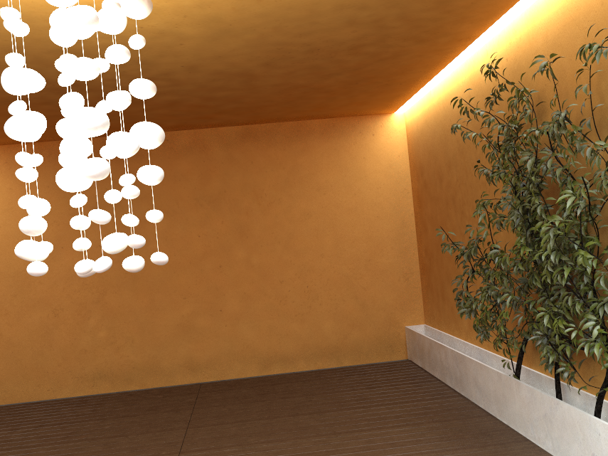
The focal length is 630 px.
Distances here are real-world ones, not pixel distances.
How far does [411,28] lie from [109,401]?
4.94 metres

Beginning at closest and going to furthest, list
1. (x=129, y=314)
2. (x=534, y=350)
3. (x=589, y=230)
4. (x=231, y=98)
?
1. (x=589, y=230)
2. (x=534, y=350)
3. (x=231, y=98)
4. (x=129, y=314)

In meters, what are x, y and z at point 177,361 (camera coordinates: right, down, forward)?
(-1.50, 1.58, 7.40)

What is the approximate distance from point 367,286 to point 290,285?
0.93 metres

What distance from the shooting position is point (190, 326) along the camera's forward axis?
744 centimetres

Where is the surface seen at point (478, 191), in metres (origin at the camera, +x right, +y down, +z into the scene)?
(1.54, -0.32, 5.60)

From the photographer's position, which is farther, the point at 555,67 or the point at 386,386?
the point at 386,386

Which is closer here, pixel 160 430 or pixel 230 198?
pixel 160 430

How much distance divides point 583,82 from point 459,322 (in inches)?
126

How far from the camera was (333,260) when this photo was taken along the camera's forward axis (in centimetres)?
762

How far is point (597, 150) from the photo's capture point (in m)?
3.51

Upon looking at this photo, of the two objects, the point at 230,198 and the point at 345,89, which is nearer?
the point at 345,89

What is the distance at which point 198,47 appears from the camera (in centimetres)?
453

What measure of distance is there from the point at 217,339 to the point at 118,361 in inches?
46.5

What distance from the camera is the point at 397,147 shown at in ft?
25.4

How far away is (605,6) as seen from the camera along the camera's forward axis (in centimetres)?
354

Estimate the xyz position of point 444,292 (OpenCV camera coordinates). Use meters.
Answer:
(1.52, 0.69, 6.82)

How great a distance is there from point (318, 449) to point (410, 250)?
3604 mm

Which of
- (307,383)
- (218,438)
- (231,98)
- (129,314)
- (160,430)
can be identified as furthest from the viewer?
(129,314)

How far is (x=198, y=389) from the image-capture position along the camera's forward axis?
276 inches

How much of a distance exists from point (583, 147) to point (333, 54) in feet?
7.57

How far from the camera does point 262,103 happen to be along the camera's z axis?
651 cm

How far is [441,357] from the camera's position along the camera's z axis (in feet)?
20.6
